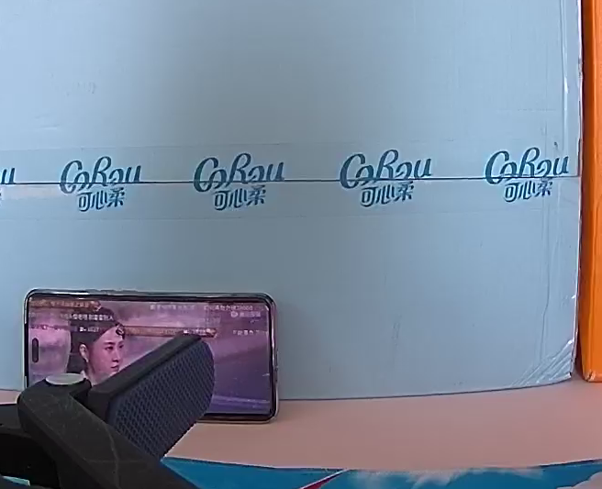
### Of the surface at (x=379, y=147) and the surface at (x=352, y=466), which is a longer way from the camera?
Between the surface at (x=379, y=147) and the surface at (x=352, y=466), the greater distance from the camera belongs to the surface at (x=379, y=147).

### Camera distance of the surface at (x=270, y=435)?
From where the picture was taken, the surface at (x=270, y=435) is about 386 millimetres away.

### From the camera's point of view, which is nearer: the surface at (x=348, y=483) or the surface at (x=11, y=128)?
Of the surface at (x=348, y=483) and the surface at (x=11, y=128), nearest the camera position is the surface at (x=348, y=483).

### How far from the camera would you say the surface at (x=456, y=291) is?
The surface at (x=456, y=291) sits 417 millimetres from the camera.

### Estimate the camera's range to the surface at (x=563, y=5).
Relative to the camera, the surface at (x=563, y=5) sits at a depth of 390 millimetres.

